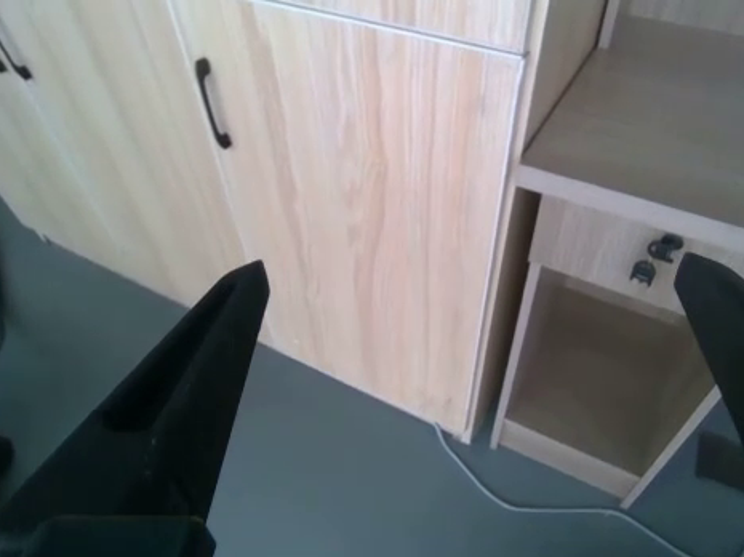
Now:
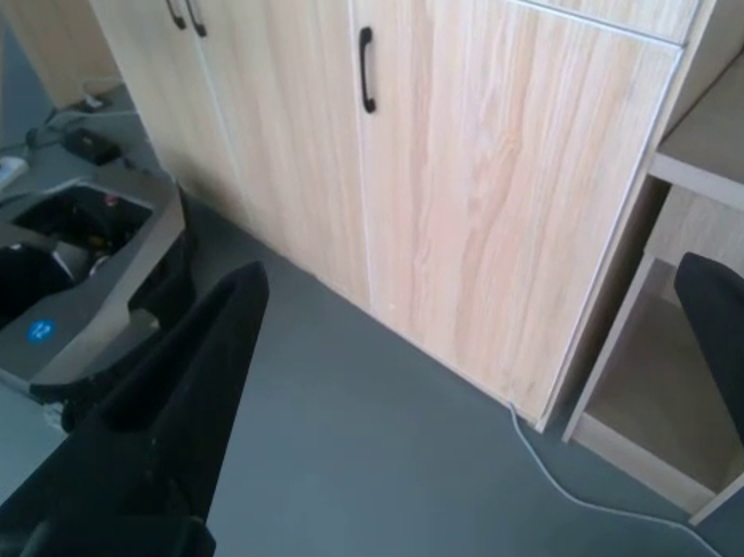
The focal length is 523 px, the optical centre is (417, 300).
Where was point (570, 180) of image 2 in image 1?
[442, 198]
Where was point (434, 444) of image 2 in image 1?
[360, 477]
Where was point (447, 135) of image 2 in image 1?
[310, 164]
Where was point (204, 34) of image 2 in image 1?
[28, 76]
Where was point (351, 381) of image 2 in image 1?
[264, 425]
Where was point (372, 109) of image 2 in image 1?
[227, 144]
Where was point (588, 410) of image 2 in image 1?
[508, 416]
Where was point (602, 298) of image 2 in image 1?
[499, 309]
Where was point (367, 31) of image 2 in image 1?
[203, 62]
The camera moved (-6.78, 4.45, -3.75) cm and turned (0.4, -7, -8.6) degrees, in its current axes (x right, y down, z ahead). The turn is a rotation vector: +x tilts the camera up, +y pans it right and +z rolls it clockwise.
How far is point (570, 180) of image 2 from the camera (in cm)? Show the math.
Same point in image 1: (442, 198)
Lens distortion: small
Corrected for the turn = (442, 198) rotated by (-0.4, 7, 8.6) degrees = (521, 210)
Disparity in x = 521 - 570 = -49 px
Pixels from centre = 521 - 417 = 104 px
Depth = (focal length * move right - pixels from centre * move ahead) / disparity = (523 * (-6.78) - 104 * (-3.75)) / (-49) = (-3545.94 - (-390)) / (-49) = -3155.94 / (-49) = 64.4 cm
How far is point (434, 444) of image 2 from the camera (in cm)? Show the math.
Same point in image 1: (360, 477)
Lens distortion: small
Corrected for the turn = (360, 477) rotated by (-0.4, 7, 8.6) degrees = (398, 474)
Disparity in x = 398 - 434 = -36 px
Pixels from centre = 398 - 417 = -19 px
Depth = (focal length * move right - pixels from centre * move ahead) / disparity = (523 * (-6.78) - (-19) * (-3.75)) / (-36) = (-3545.94 - 71.25) / (-36) = -3617.19 / (-36) = 100.5 cm
